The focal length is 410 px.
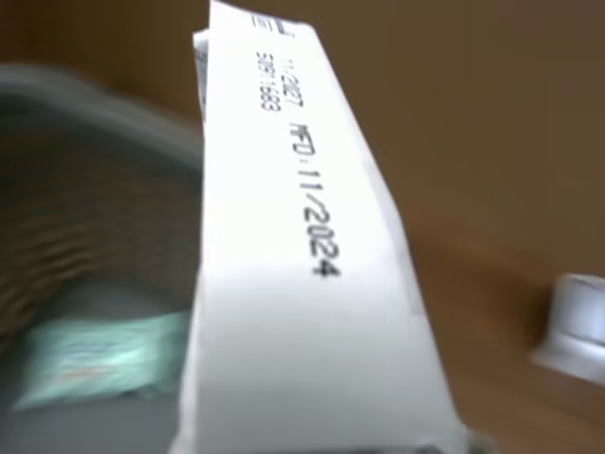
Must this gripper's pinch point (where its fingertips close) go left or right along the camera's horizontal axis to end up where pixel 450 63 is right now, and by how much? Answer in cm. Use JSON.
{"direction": "right", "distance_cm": 17.5}

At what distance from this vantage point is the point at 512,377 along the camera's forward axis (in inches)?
21.15

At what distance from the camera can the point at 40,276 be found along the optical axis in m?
0.403

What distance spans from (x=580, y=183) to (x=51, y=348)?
25.88 inches

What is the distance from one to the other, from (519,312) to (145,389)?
1.685 feet

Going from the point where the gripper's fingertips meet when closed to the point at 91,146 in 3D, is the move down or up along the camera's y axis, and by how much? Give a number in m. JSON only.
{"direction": "up", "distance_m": 0.093}

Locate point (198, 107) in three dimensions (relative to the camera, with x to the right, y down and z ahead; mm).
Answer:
(-171, -196, 674)

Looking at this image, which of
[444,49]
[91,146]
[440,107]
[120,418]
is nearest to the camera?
[91,146]

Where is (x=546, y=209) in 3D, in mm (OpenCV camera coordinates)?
(358, -25, 593)

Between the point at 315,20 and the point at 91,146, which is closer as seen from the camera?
the point at 91,146

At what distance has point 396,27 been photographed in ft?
1.535

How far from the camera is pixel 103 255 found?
41.6 centimetres

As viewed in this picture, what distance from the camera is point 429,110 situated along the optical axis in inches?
21.18

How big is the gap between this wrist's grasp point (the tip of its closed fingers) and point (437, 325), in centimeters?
50.7

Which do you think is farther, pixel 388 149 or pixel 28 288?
pixel 388 149

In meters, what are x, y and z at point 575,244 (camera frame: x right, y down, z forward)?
(0.423, 0.026, 0.624)

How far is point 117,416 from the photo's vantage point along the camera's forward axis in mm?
391

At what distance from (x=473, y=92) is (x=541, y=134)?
103 millimetres

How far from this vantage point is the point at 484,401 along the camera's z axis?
1.683 feet

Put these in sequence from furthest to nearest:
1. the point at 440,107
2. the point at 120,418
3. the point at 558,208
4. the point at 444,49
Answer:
the point at 558,208 > the point at 440,107 > the point at 444,49 > the point at 120,418

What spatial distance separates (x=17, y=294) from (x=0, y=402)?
0.100 metres

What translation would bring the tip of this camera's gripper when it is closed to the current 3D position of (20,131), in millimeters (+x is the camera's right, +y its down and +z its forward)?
(-199, -101, 193)

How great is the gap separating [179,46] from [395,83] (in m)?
0.315

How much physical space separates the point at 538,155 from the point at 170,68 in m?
0.545

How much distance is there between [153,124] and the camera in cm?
27.7

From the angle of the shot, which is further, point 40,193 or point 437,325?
point 437,325

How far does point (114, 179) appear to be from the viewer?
32.4cm
